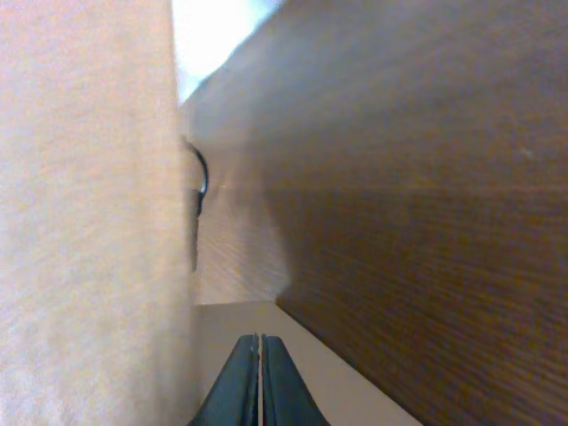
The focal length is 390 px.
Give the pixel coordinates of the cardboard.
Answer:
(40, 213)

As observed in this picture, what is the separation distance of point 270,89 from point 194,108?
0.27 meters

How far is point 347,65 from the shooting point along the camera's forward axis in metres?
0.21

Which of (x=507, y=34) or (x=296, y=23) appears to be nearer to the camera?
(x=507, y=34)

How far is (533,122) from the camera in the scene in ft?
0.41

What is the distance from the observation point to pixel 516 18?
130 millimetres

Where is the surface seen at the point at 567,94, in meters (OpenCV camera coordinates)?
(0.083, -0.035, 0.116)

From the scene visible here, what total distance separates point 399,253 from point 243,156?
0.22 metres

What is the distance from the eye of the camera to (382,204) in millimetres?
186

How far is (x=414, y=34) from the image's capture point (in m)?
0.17

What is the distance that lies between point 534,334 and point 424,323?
0.04 m

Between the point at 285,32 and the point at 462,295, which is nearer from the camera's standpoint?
the point at 462,295

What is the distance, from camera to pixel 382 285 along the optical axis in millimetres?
184

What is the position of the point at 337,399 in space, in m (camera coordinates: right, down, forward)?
(0.024, 0.085, 0.176)

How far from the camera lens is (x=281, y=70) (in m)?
0.29

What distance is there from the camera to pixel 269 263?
11.77 inches

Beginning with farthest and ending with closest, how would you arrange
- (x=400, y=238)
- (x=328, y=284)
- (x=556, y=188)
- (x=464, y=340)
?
(x=328, y=284), (x=400, y=238), (x=464, y=340), (x=556, y=188)
